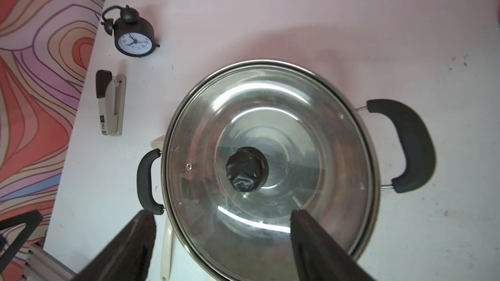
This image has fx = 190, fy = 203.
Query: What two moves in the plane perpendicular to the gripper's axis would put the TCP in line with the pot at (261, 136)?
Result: 6.0 centimetres to the right; 10.0 centimetres down
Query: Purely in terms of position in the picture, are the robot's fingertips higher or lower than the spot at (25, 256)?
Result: higher
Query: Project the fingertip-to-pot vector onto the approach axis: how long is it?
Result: 23.1 centimetres
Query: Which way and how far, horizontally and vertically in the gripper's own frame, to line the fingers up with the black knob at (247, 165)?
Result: 1.8 centimetres to the right; 3.8 centimetres down
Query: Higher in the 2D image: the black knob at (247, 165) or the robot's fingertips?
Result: the black knob at (247, 165)
